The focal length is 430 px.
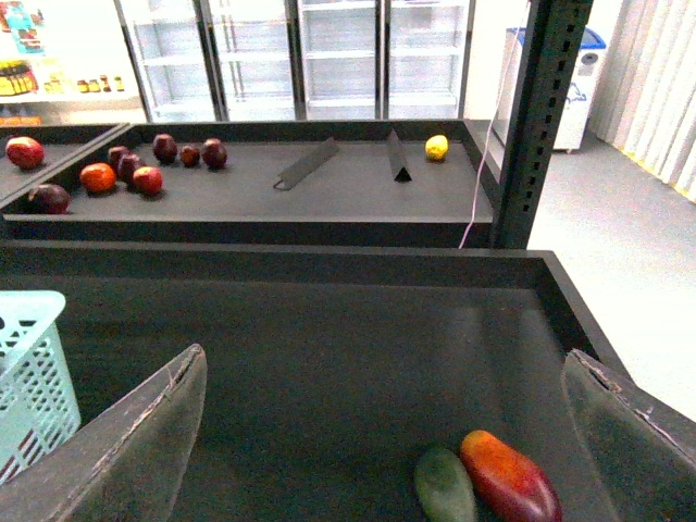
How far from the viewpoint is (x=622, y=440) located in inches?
3.19

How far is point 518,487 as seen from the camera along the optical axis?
443 mm

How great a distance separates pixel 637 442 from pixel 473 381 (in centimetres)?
58.2

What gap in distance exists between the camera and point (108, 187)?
49.69 inches

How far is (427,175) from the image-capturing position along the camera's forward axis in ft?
4.257

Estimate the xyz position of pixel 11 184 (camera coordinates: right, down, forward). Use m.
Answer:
(-1.043, -0.254, 1.329)

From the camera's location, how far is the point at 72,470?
6.3 cm

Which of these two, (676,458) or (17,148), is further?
(17,148)

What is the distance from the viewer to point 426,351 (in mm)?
681

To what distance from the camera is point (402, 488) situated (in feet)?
1.603

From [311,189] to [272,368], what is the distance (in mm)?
674

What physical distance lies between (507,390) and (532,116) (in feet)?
1.397

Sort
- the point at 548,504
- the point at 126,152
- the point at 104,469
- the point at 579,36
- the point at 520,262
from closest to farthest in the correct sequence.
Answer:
the point at 104,469 → the point at 548,504 → the point at 579,36 → the point at 520,262 → the point at 126,152

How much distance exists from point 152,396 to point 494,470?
471 millimetres

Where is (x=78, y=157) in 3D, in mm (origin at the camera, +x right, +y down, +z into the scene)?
(-838, -340, 1336)

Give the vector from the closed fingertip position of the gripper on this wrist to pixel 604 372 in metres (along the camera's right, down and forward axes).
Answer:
(0.044, -0.001, -0.013)

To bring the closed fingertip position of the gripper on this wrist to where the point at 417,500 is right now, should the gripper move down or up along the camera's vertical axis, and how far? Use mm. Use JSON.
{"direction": "down", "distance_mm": 237}

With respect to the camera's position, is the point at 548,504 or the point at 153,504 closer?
the point at 153,504

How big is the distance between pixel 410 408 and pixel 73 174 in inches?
48.85

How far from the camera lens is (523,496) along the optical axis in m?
0.437

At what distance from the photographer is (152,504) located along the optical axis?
0.078 metres

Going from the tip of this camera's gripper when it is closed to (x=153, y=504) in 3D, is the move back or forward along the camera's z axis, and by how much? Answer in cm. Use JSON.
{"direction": "back", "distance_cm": 2.2}

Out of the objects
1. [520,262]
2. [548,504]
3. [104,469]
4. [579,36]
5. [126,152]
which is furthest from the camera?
[126,152]

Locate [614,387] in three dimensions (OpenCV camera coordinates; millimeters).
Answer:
(52, 24, 84)

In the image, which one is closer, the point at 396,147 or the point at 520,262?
the point at 520,262

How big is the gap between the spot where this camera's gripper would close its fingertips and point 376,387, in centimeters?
54.5
